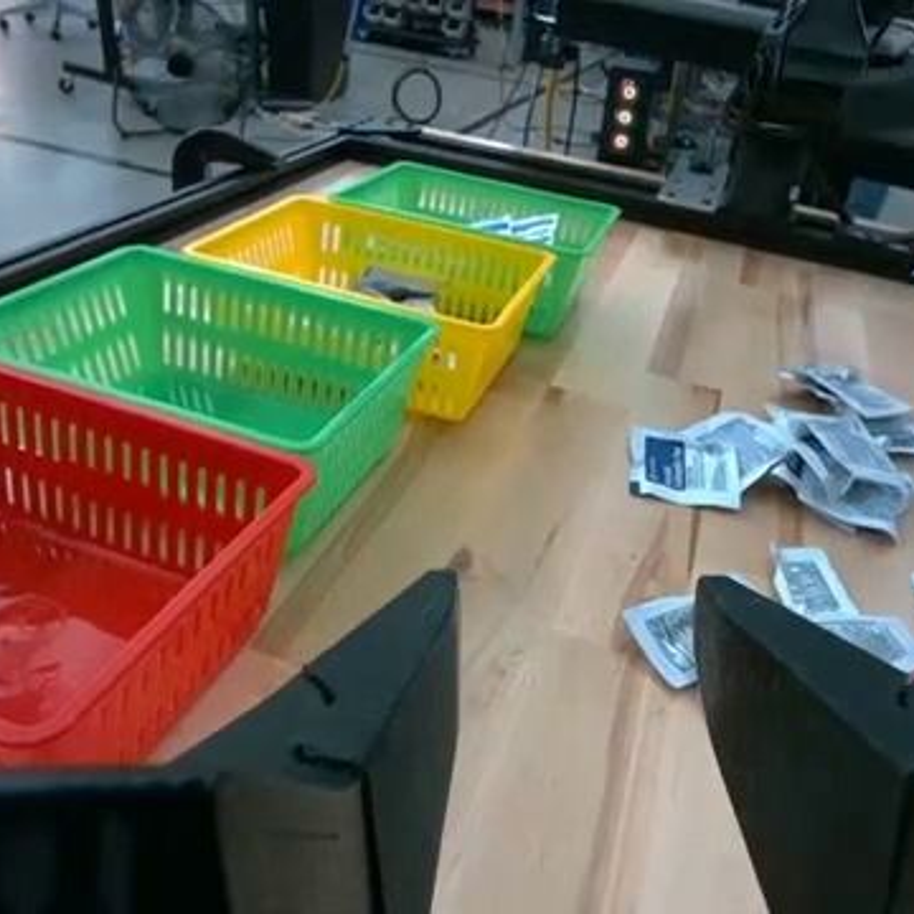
For alignment with the yellow basket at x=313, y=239, what lateral step should the arm take? Reply in plain English. Answer: Measured left/right from the fingertips, the yellow basket sits 126 millimeters left.
How much does the wrist need to advance for the fingertips to be even with the yellow basket? Reply in plain English. Answer: In the gripper's forward direction, the gap from the tips to the yellow basket measures 396 millimeters.
